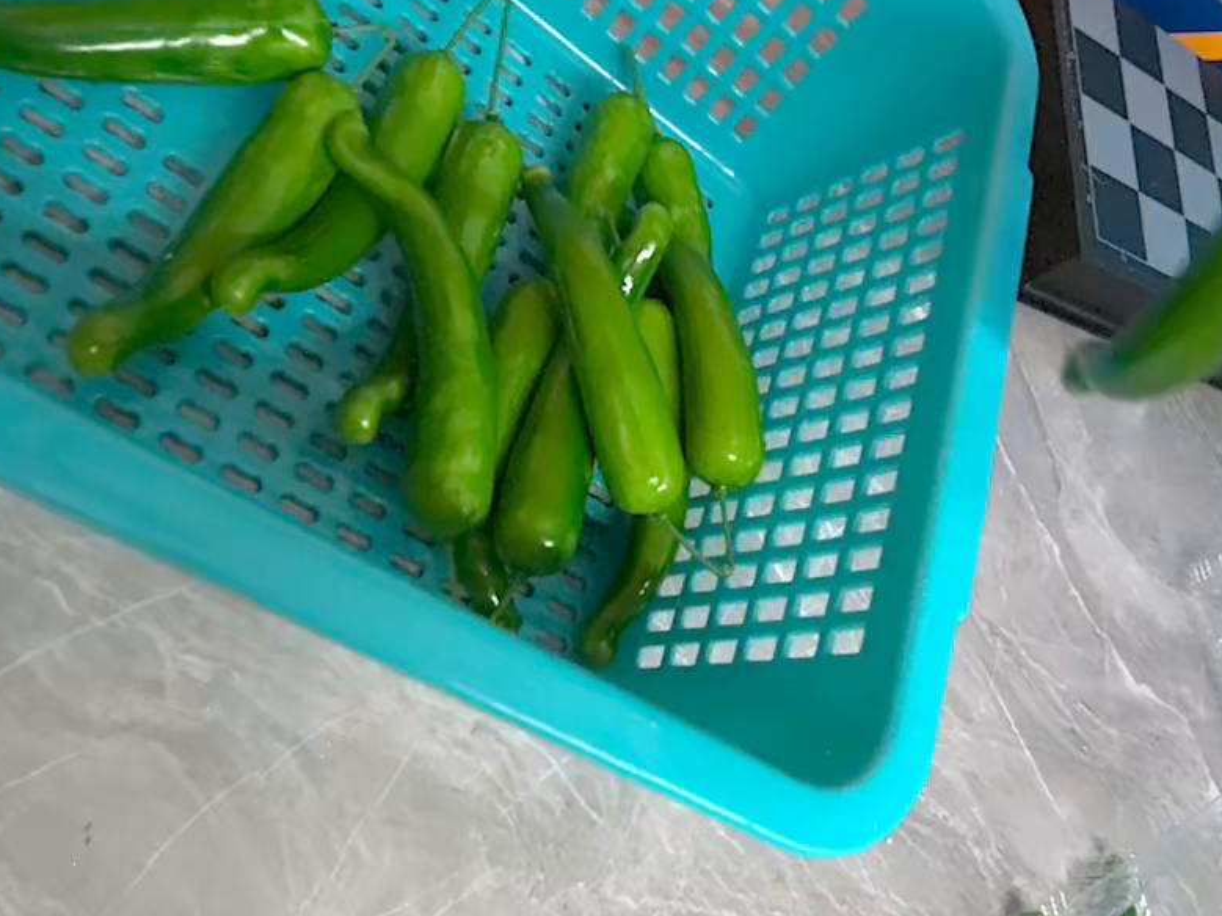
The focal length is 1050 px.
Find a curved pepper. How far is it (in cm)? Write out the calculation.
Position in the image: (273, 178)
Opposite edges: (97, 375), (348, 89)
Size in pixels = sqrt((348 - 97)**2 + (375 - 89)**2) = 381 px
Actual size ~ 9.3 cm
Depth = focal length * actual size / size in pixels = 1050 * 9.3 / 381 = 25.6 cm
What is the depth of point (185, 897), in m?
0.23
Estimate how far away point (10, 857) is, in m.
0.22
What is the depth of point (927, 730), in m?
0.23
